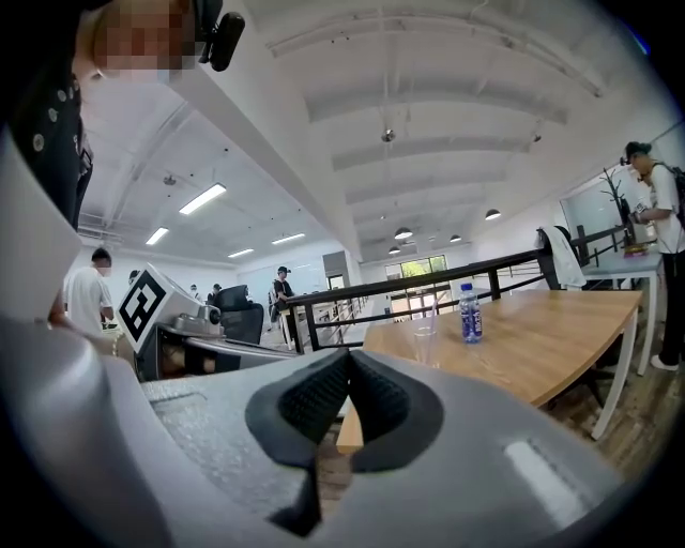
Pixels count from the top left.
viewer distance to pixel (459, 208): 5.48 m
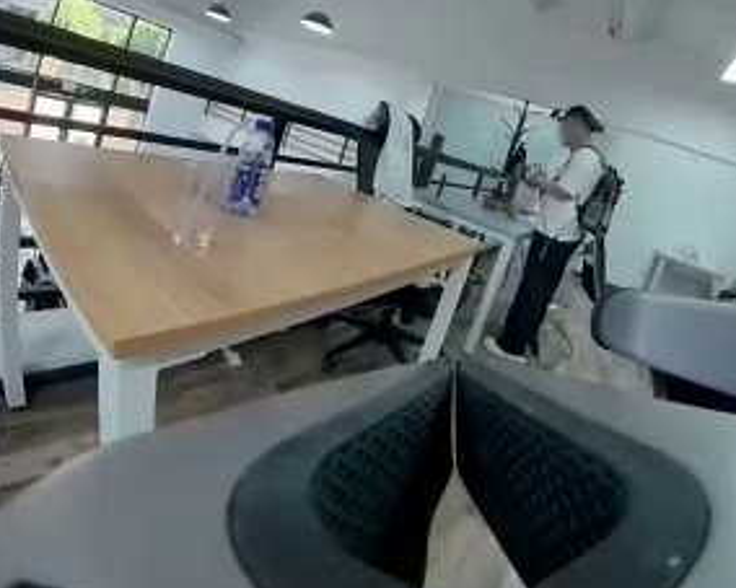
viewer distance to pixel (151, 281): 0.51 m
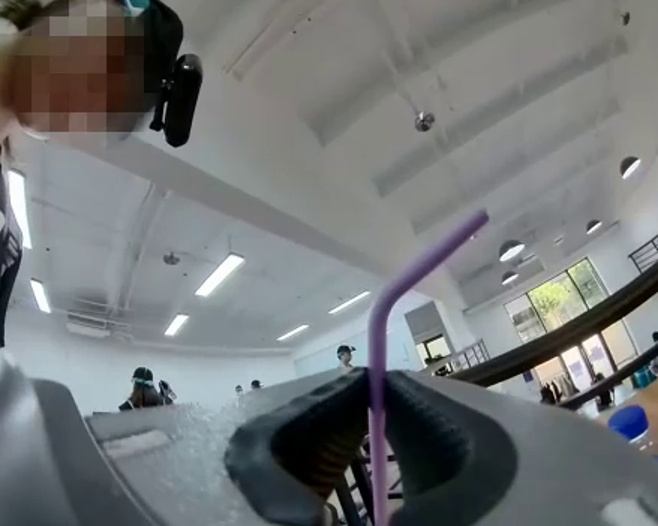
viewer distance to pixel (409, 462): 0.07 m
